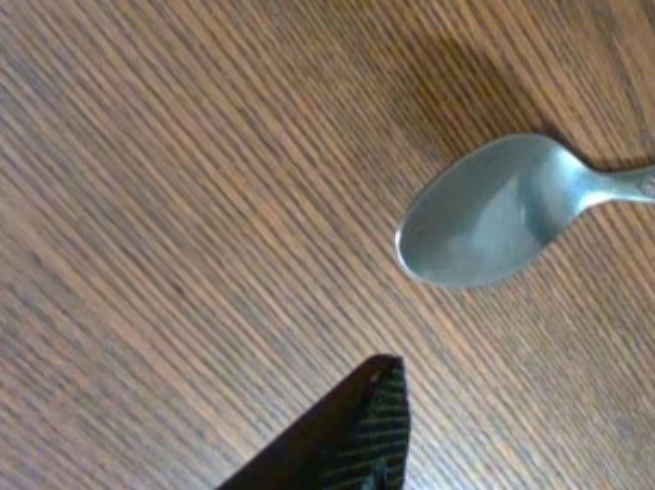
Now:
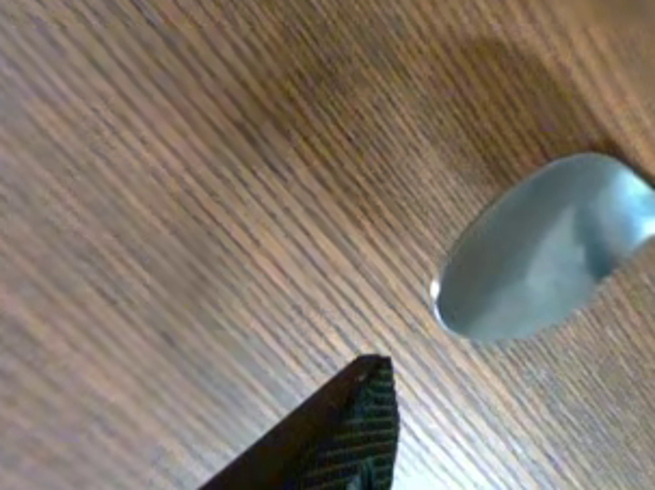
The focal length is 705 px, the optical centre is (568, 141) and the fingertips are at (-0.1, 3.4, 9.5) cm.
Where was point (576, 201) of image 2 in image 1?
[519, 174]
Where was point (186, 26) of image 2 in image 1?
[199, 30]
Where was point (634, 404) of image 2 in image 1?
[579, 359]
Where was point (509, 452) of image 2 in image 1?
[469, 398]
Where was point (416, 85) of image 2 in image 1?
[386, 77]
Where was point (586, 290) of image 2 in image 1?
[532, 253]
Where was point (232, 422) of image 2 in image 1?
[233, 365]
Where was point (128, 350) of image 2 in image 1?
[143, 299]
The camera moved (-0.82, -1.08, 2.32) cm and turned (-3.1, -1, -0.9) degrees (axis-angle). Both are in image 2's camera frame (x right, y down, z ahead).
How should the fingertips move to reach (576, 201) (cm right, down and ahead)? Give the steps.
In image 1: (519, 174)
Lens distortion: small
With the camera's turn undone = (519, 174) rotated by (3.1, 1, 0.9) degrees = (531, 135)
Shift in y = 135 - 201 = -66 px
Pixels from centre = 135 - 141 = -6 px
Depth = (focal length × move down - pixels from centre × move ahead) / shift = (705 × (-1.08) - (-6) × 2.32) / (-66) = (-761.4 - (-13.92)) / (-66) = -747.48 / (-66) = 11.3 cm
Right of the camera = (x - centre x) × depth / focal length = (576 - 568) × 11.3 / 705 = 0.1 cm
Down from the camera = (y - centre y) × depth / focal length = (201 - 141) × 11.3 / 705 = 1.0 cm
Offset = (right, down, depth) - fingertips = (0.1, 1.0, 11.3) - (-0.1, 3.4, 9.5) = (0.2, -2.4, 1.8) cm
Would the fingertips close on that exact spot? no
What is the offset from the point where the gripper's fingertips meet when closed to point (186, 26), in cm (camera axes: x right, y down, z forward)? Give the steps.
In image 1: (199, 30)
Lens distortion: small
With the camera's turn undone = (199, 30) rotated by (3.1, 1, 0.9) degrees = (213, -14)
Shift in y = -14 - 26 = -40 px
Pixels from centre = -14 - 141 = -155 px
Depth = (focal length × move down - pixels from centre × move ahead) / shift = (705 × (-1.08) - (-155) × 2.32) / (-40) = (-761.4 - (-359.6)) / (-40) = -401.8 / (-40) = 10.0 cm
Right of the camera = (x - centre x) × depth / focal length = (186 - 568) × 10.0 / 705 = -5.4 cm
Down from the camera = (y - centre y) × depth / focal length = (26 - 141) × 10.0 / 705 = -1.6 cm
Offset = (right, down, depth) - fingertips = (-5.4, -1.6, 10.0) - (-0.1, 3.4, 9.5) = (-5.3, -5.0, 0.5) cm
Would the fingertips close on that exact spot? no
